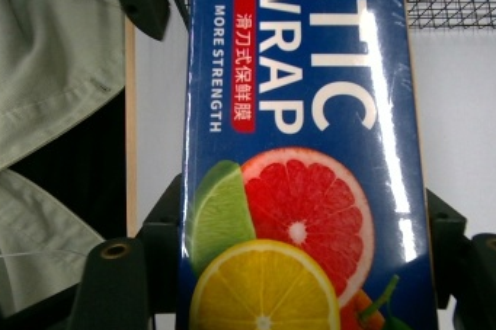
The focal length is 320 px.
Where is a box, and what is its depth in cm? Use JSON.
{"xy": [304, 263], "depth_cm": 5.8}
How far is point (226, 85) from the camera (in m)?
0.063
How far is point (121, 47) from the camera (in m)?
0.339
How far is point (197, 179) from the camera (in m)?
0.061
